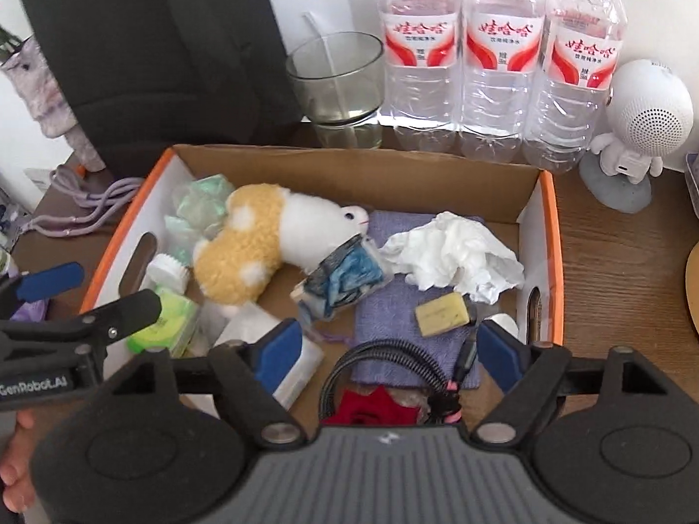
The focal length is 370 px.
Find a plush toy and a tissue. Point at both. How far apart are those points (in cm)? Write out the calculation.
Plush toy: at (272, 224), depth ≈ 25.2 cm
Tissue: at (453, 251), depth ≈ 23.6 cm
Offset across the image ≈ 12.6 cm
Depth offset = 25.2 − 23.6 = 1.6 cm
Total distance = √(offset across the image² + depth offset²) = √(12.6² + 1.6²) = 12.7 cm
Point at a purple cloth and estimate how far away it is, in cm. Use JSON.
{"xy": [384, 315], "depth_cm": 24.8}
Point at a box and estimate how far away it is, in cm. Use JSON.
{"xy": [513, 198], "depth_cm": 26.1}
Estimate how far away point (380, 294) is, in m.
0.255
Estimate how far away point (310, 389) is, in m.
0.233
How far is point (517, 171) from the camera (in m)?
0.239
